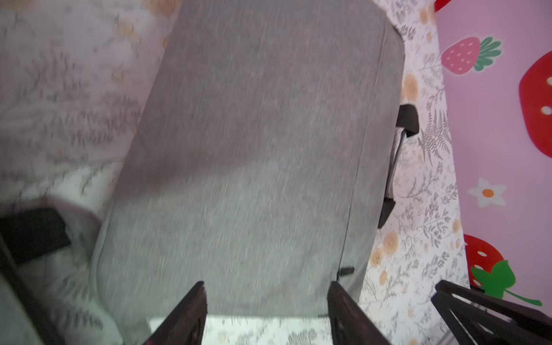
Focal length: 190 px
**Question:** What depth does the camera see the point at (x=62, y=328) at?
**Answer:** 14.9 centimetres

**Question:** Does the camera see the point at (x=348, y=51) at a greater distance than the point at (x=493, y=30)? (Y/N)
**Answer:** N

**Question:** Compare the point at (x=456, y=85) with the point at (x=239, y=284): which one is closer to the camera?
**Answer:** the point at (x=239, y=284)

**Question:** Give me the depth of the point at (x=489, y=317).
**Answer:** 19.0 centimetres

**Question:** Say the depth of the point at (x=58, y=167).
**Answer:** 14.7 centimetres

